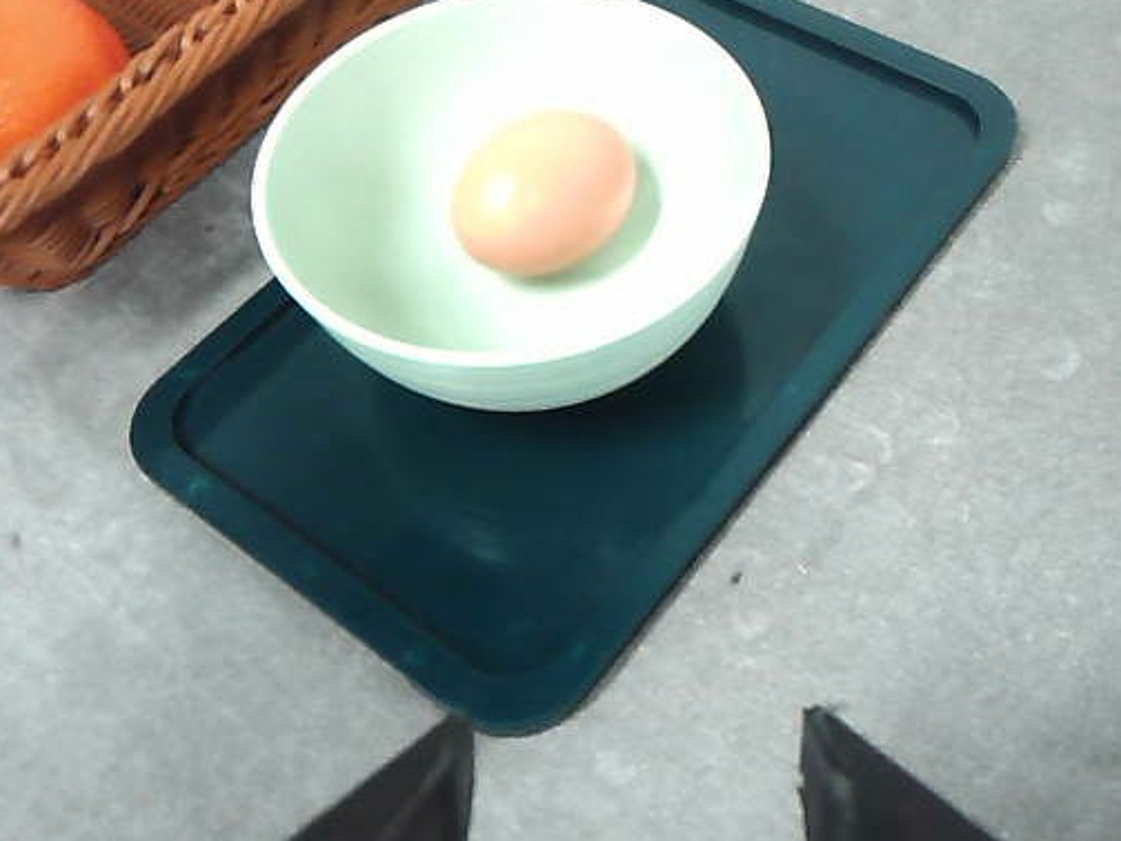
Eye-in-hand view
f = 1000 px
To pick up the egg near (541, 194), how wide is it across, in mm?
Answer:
54 mm, roughly.
